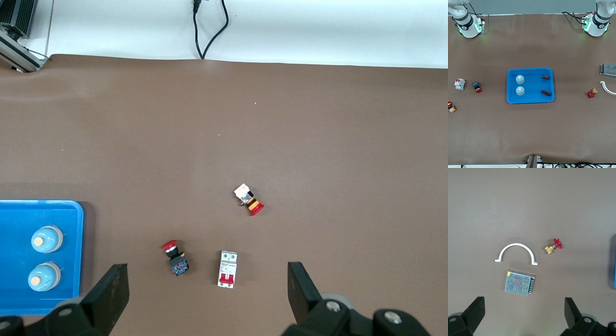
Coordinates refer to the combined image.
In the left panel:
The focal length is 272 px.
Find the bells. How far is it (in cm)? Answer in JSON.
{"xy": [44, 278], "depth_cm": 61.7}
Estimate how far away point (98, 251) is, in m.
0.663
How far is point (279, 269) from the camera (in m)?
0.658
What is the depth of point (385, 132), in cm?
69.7
